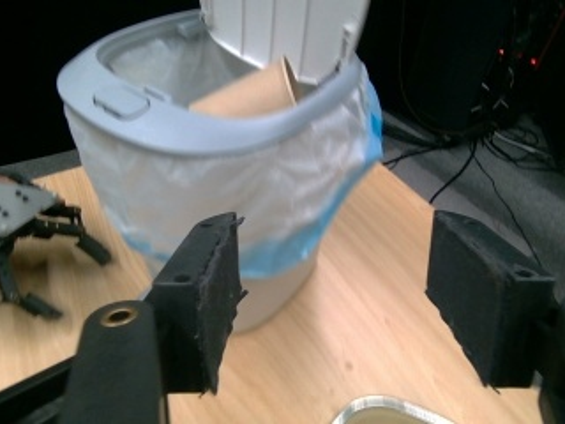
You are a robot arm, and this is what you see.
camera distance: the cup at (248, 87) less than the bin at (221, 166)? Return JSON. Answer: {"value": false}
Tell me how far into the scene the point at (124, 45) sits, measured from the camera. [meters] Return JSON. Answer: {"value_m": 0.317}
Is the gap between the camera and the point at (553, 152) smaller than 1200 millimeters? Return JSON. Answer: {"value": false}
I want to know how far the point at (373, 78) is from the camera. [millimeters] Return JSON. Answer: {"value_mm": 1619}
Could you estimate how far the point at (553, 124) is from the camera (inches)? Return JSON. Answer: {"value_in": 64.0}
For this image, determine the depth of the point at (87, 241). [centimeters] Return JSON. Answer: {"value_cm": 44.2}
